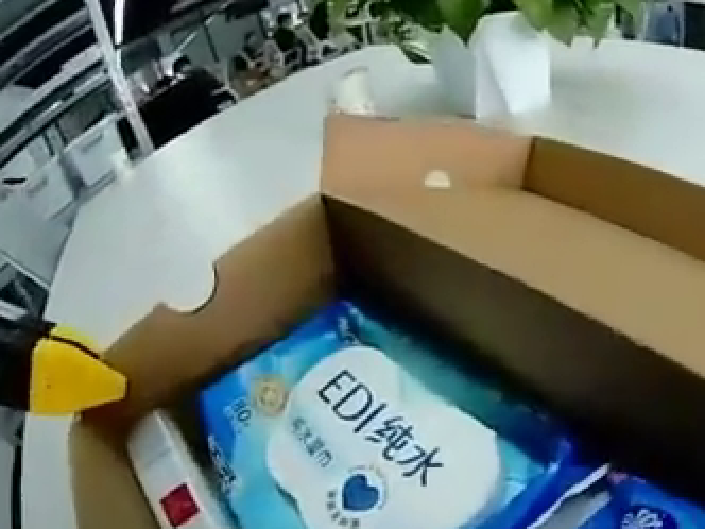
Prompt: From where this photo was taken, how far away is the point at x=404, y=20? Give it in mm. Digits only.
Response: 460

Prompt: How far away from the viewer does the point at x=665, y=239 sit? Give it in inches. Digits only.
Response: 8.1

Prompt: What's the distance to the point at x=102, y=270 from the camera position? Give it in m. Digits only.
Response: 0.572

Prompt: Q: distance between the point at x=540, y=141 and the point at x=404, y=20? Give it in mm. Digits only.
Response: 282

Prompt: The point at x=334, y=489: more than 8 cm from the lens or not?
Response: yep

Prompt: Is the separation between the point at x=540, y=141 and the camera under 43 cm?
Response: yep

